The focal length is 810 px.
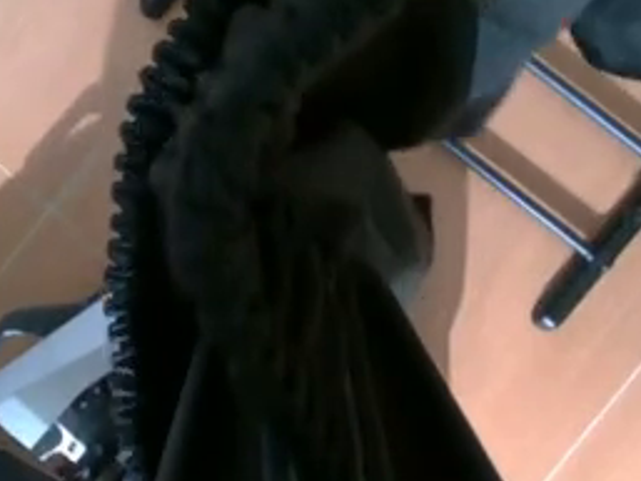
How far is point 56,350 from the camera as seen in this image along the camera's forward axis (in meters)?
0.959

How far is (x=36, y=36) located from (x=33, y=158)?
190mm

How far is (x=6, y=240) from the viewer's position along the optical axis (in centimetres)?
121.2

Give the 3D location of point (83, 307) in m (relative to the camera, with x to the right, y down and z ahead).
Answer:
(-0.292, 0.083, 0.971)

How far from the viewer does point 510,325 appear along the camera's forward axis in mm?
1210

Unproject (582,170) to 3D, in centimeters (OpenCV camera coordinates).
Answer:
(37.6, -9.8, 123.1)

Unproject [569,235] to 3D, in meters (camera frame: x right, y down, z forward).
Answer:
(0.355, -0.004, 1.211)

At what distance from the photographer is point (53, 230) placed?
121.5 centimetres

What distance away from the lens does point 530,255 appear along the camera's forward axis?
1219mm

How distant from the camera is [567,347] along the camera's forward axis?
1.207 metres

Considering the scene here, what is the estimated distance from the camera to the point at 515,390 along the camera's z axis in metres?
1.201

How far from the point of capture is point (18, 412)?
0.935 metres

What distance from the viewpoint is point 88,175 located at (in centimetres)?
122.4
